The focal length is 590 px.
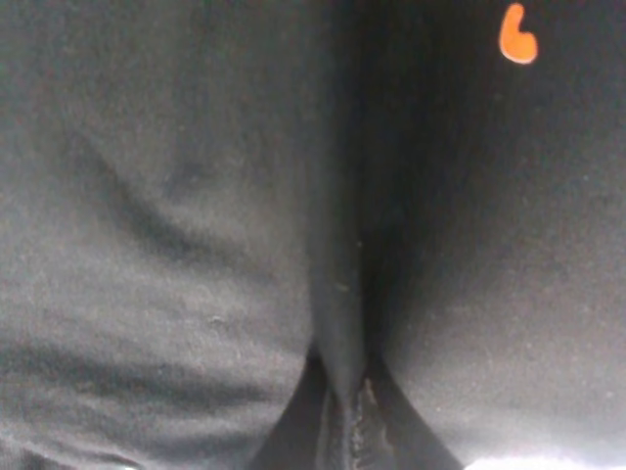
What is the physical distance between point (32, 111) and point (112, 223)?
24mm

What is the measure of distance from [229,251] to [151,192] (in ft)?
0.06

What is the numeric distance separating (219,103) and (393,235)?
0.04 m

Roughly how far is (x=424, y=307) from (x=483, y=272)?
0.01 meters

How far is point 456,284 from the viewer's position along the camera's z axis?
0.12 meters

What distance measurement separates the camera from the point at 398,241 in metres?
0.12

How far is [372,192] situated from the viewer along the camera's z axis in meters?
0.11

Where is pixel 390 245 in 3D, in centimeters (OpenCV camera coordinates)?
(1.5, 0.3, 11.6)

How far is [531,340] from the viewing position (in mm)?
127

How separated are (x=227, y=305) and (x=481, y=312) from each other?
0.05m

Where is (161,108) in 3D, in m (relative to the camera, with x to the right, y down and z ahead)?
(-0.026, -0.021, 0.103)

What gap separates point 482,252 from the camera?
0.12 metres

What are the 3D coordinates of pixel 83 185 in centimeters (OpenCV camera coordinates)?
(-4.3, -0.9, 11.2)

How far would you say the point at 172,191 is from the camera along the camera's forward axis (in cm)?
10.9

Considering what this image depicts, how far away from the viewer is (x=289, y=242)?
0.11m

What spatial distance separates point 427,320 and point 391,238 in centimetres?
2.3

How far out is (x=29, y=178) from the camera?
0.11 meters

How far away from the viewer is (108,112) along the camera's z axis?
0.10 meters
